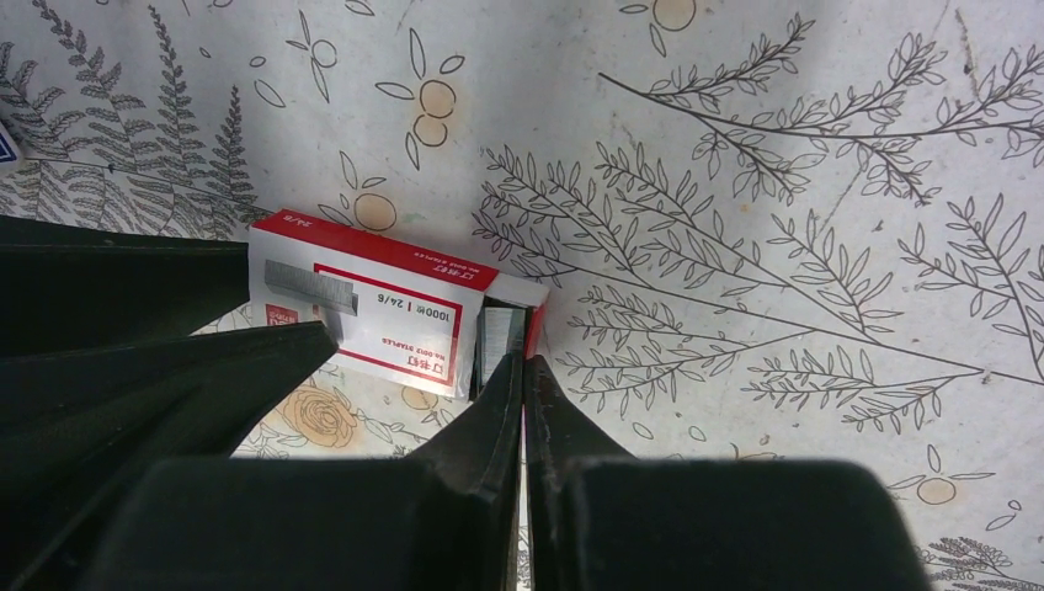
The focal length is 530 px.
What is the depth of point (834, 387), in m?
0.139
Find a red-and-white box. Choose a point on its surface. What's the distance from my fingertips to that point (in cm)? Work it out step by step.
Where the fingertips would meet: pixel (524, 367), depth ≈ 14.9 cm
Red-and-white box: pixel (397, 294), depth ≈ 14.0 cm
Ahead = object depth - fingertip depth = 14.0 - 14.9 = -0.9 cm
Right of the fingertips ≈ -3.3 cm
Down from the fingertips ≈ -2.0 cm
Distance = sqrt(ahead^2 + right^2 + down^2) = sqrt((-0.9)^2 + (-3.3)^2 + (-2.0)^2) = 4.0 cm
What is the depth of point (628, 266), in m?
0.138
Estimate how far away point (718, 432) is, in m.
0.153
